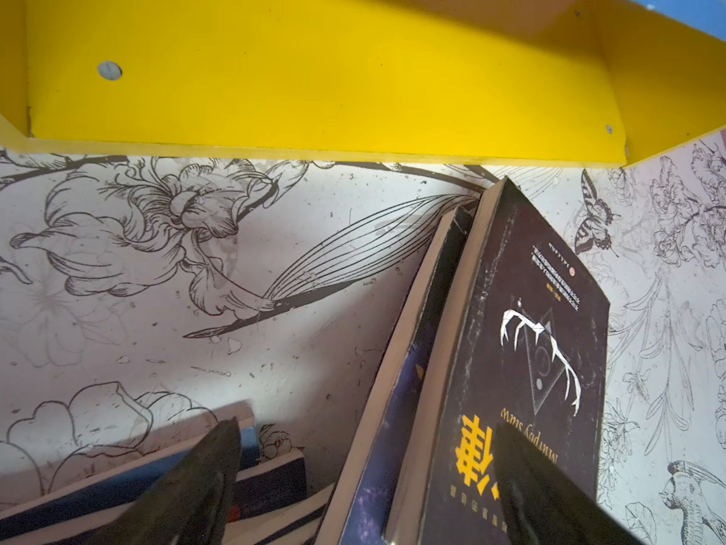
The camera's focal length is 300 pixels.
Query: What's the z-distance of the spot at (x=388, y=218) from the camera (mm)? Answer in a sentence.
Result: The scene depth at the spot at (x=388, y=218) is 214mm.
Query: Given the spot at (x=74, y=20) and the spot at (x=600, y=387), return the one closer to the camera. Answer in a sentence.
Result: Of the spot at (x=600, y=387) and the spot at (x=74, y=20), the one nearer the lens is the spot at (x=74, y=20).
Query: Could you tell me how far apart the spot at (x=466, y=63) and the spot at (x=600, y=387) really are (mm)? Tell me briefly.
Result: Straight-line distance, the spot at (x=466, y=63) to the spot at (x=600, y=387): 257mm.
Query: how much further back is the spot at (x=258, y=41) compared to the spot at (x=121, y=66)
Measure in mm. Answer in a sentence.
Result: The camera's distance to the spot at (x=258, y=41) is greater than its distance to the spot at (x=121, y=66) by 30mm.
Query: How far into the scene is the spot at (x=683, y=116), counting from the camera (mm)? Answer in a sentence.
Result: The spot at (x=683, y=116) is at a depth of 288mm.
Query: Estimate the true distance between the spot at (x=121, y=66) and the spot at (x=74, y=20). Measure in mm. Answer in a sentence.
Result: The spot at (x=121, y=66) and the spot at (x=74, y=20) sit about 27mm from each other.
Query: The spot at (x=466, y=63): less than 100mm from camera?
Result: No
